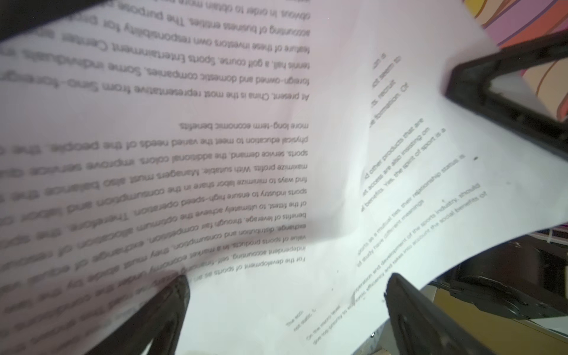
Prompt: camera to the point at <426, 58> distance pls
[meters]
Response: 0.100

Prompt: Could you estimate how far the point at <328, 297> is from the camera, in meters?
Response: 0.138

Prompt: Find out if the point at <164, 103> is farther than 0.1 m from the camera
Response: No.

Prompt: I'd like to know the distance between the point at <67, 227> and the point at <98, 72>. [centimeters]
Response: 5.0

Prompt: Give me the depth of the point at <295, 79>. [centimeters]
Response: 9.5

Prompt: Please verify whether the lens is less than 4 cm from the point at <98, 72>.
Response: No.

